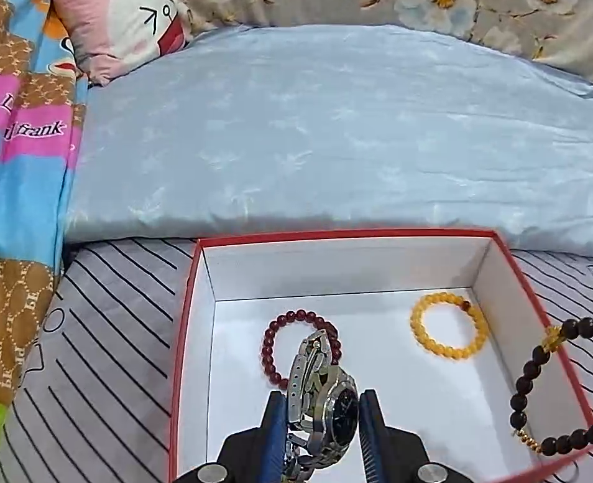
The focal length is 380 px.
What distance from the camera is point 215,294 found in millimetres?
299

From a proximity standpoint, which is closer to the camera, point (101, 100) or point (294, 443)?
point (294, 443)

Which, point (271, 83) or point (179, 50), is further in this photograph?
point (179, 50)

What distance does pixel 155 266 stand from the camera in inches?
13.04

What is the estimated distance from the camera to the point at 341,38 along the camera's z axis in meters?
0.860

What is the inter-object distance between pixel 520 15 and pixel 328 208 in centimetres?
98.5

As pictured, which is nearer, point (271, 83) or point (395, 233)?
point (395, 233)

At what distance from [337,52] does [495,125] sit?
0.408 meters

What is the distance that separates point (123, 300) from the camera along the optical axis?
302 mm

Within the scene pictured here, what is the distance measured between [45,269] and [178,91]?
38.4 centimetres

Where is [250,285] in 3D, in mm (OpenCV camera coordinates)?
(-36, 33, 294)

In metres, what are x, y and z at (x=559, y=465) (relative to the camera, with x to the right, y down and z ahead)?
(0.136, 0.111, 0.137)

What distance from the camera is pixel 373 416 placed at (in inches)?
3.85

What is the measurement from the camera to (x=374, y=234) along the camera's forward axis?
0.897 feet

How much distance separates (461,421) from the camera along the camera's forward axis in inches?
8.60

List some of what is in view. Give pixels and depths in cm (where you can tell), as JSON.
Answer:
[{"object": "pink bunny cushion", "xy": [122, 28], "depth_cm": 65.8}, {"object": "striped sheet", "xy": [104, 346], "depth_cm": 26.7}, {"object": "red box", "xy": [564, 346]}, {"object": "dark red bead bracelet", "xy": [284, 333]}, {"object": "yellow bead bracelet", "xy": [449, 327]}, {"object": "pale blue quilt", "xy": [383, 147], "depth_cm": 43.5}]

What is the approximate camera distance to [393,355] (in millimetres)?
263

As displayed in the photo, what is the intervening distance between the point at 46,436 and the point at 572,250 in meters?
0.520
